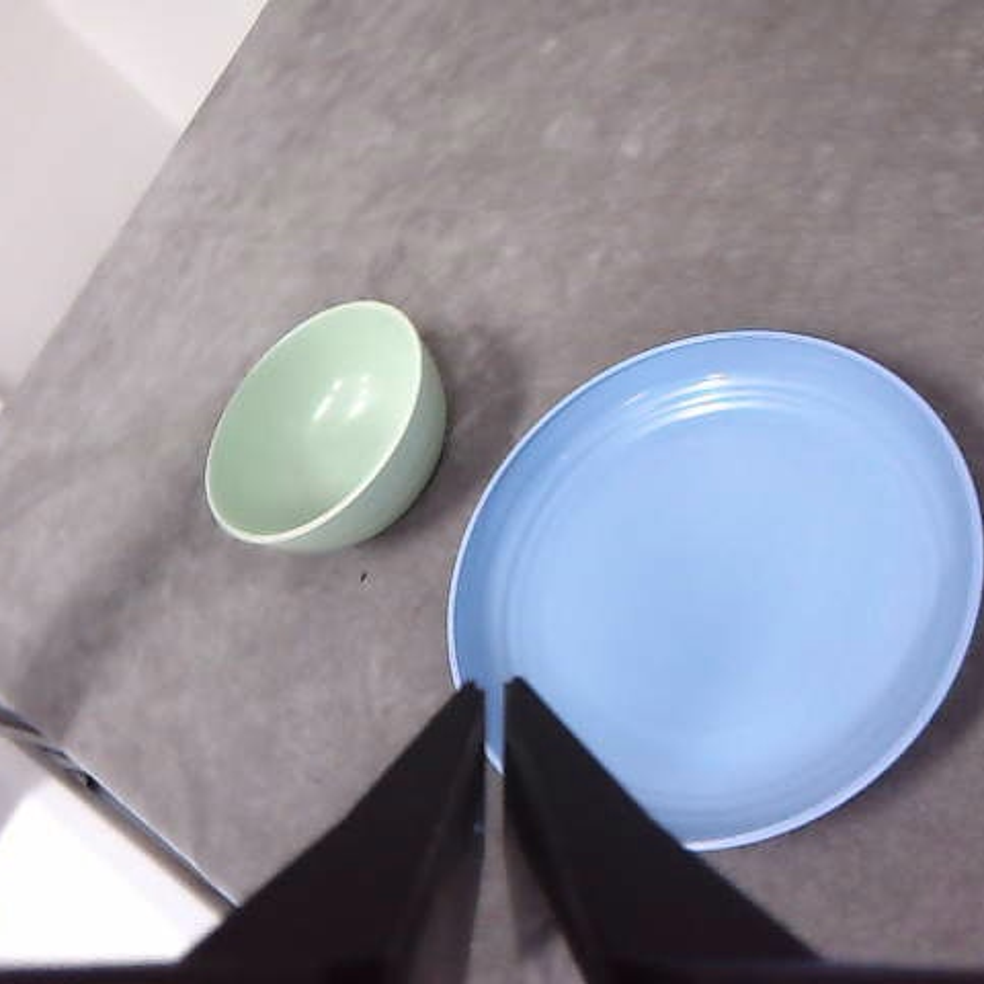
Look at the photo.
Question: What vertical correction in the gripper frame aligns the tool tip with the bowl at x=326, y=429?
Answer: Down by 3.4 inches.

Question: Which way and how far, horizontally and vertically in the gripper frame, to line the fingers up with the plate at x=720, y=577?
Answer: Right by 3.4 inches, down by 3.3 inches.

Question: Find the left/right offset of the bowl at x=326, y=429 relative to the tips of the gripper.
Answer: Left by 3.7 inches.

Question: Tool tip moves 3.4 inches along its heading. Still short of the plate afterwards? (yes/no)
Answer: Yes.

